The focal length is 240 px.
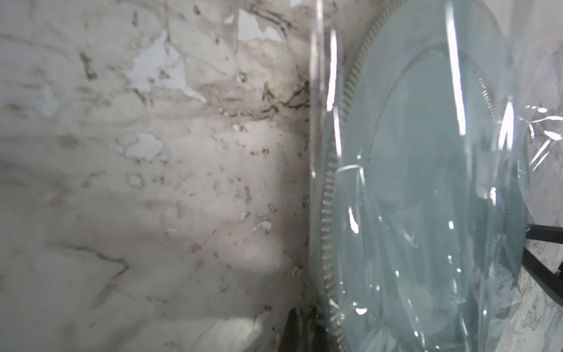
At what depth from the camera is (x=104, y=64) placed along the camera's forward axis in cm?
6.8

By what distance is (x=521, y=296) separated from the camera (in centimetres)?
23.9

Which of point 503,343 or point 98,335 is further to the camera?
point 503,343

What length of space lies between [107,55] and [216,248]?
2.37 inches

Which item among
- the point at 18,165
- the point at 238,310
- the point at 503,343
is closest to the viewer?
the point at 18,165

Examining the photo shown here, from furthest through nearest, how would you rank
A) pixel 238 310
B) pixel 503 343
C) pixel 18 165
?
pixel 503 343, pixel 238 310, pixel 18 165

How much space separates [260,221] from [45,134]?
2.43 inches

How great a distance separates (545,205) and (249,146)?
1.367 feet

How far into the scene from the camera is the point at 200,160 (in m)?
0.079

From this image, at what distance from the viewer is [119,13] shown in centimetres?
6.9

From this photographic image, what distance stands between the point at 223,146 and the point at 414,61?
0.295 feet

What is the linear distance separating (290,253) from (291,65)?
7.0cm

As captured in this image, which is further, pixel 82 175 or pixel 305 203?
pixel 305 203

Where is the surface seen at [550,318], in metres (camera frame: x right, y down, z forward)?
(0.390, 0.193, 0.310)

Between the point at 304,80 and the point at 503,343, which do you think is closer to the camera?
the point at 304,80

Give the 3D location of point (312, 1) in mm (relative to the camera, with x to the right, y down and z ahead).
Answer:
(13, -67, 99)

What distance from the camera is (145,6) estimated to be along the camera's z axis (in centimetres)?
7.2

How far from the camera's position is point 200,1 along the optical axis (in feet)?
0.258

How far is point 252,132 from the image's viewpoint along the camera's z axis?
8.7cm

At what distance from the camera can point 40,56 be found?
0.204 feet

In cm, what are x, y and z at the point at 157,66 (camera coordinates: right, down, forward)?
(-3.6, -3.0, 7.3)

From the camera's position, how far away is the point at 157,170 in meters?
0.073
